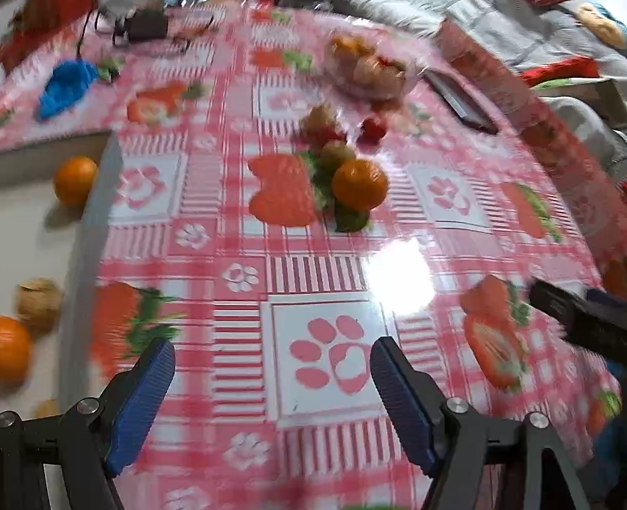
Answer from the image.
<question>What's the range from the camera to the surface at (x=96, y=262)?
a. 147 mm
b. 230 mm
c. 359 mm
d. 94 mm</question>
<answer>a</answer>
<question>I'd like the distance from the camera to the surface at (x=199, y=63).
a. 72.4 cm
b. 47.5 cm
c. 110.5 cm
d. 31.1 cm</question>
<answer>d</answer>
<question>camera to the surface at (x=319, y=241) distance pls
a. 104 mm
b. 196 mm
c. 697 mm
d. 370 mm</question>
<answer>b</answer>
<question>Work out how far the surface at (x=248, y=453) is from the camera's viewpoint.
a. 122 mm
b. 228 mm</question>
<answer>a</answer>
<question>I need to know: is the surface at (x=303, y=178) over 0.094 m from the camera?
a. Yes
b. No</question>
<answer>a</answer>
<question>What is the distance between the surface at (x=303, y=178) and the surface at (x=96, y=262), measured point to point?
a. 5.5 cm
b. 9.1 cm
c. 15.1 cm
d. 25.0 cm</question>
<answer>c</answer>
